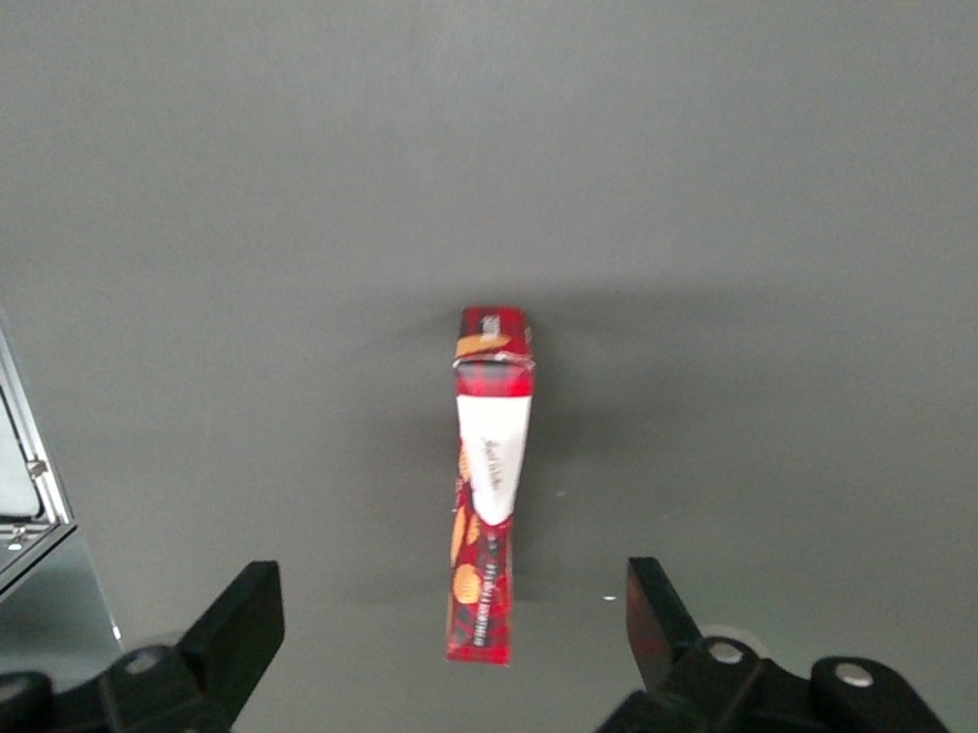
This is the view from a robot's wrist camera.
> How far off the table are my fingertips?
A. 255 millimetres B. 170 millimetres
A.
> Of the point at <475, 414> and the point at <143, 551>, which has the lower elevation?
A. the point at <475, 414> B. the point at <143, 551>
B.
